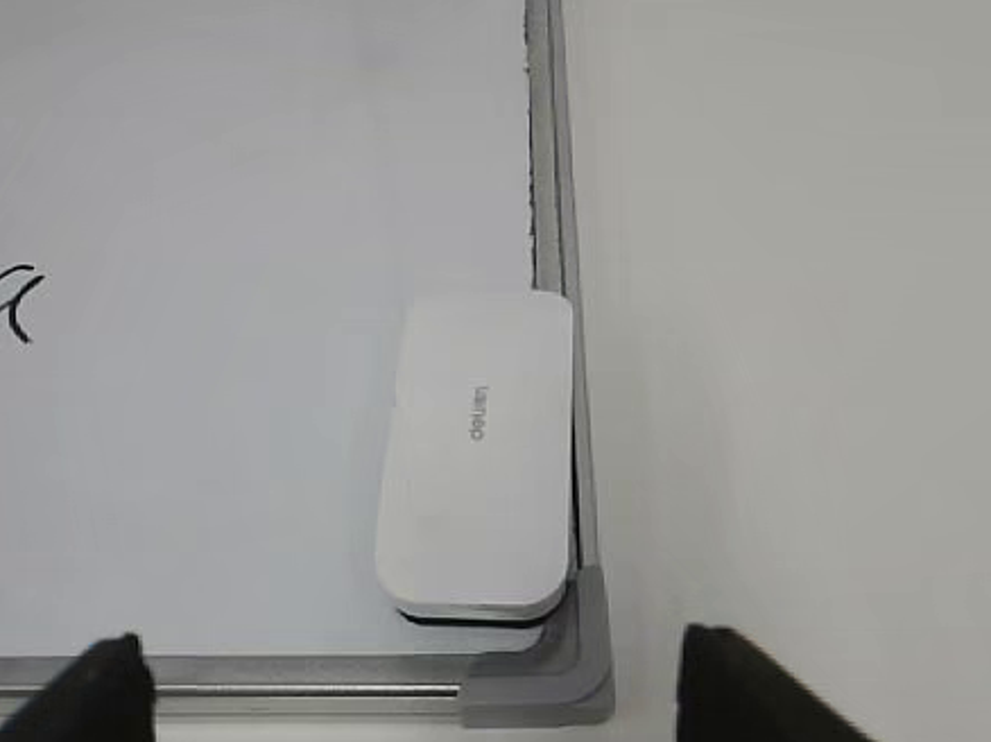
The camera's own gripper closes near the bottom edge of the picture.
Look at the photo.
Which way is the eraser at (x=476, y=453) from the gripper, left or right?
Right, that's it.
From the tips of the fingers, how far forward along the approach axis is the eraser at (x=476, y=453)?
The eraser at (x=476, y=453) is 25.0 centimeters ahead.
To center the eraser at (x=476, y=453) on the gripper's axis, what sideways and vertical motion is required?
It's 2.8 centimeters right and 7.8 centimeters down in the gripper's frame.
